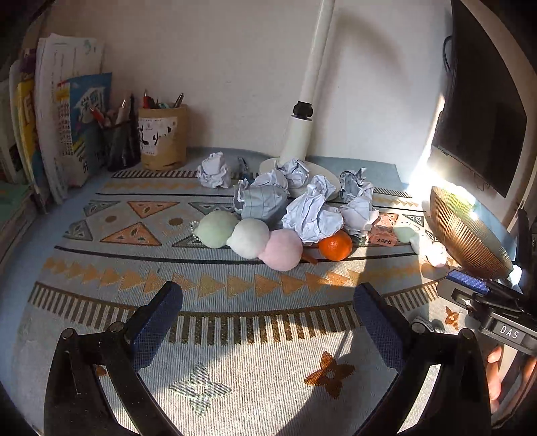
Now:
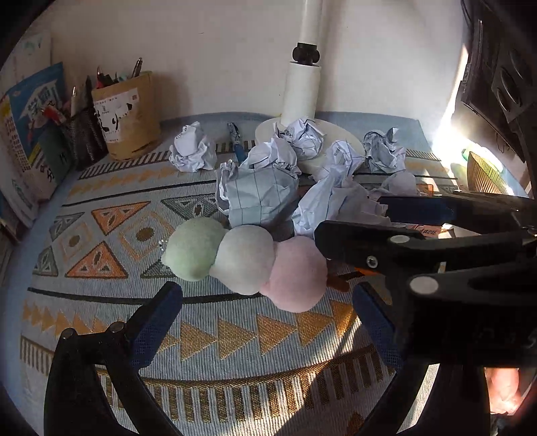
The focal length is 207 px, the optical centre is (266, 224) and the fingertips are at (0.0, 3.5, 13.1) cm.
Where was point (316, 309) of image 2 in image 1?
[295, 275]
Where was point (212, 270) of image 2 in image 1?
[228, 241]
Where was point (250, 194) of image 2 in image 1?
[258, 198]
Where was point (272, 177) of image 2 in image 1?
[271, 189]
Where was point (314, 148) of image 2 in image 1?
[301, 180]
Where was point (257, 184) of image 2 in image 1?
[262, 192]
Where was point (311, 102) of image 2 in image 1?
[304, 147]
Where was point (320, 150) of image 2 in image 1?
[305, 182]
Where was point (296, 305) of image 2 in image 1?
[281, 266]
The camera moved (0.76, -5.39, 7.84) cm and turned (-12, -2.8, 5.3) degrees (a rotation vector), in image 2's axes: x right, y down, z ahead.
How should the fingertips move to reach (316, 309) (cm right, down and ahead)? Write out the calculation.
Match in image 1: (295, 275)
Lens distortion: too large to triangulate
Depth ≈ 13.3 cm
Right of the camera ≈ 3.6 cm
Down from the camera ≈ 6.0 cm
Offset = (right, down, depth) − fingertips = (3.6, 6.0, 13.3) − (0.0, 3.5, 13.1) = (3.6, 2.5, 0.2) cm
Between the fingers? no
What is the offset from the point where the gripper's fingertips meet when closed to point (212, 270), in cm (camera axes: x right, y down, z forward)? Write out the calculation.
Match in image 1: (228, 241)
Lens distortion: small
Corrected for the turn = (228, 241) rotated by (12, 2.8, -5.3) degrees = (238, 201)
Shift in y = 201 − 270 = -69 px
Pixels from centre = 201 − 224 = -23 px
Depth = (focal length × move down − pixels from centre × move ahead) / shift = (207 × (-5.39) − (-23) × 7.84) / (-69) = (-1115.73 − (-180.32)) / (-69) = -935.41 / (-69) = 13.6 cm
Right of the camera ≈ -3.7 cm
Down from the camera ≈ 3.2 cm
Offset = (right, down, depth) − fingertips = (-3.7, 3.2, 13.6) − (0.0, 3.5, 13.1) = (-3.7, -0.3, 0.5) cm
Between the fingers? maybe
